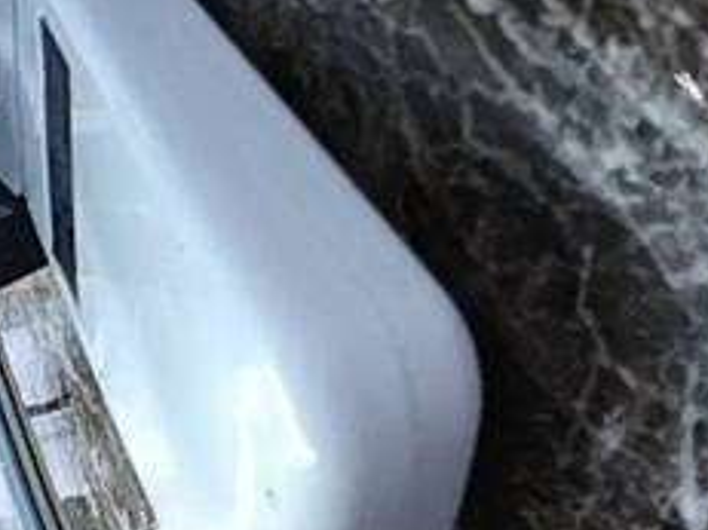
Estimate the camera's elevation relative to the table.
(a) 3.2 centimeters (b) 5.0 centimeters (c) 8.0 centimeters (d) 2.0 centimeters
b
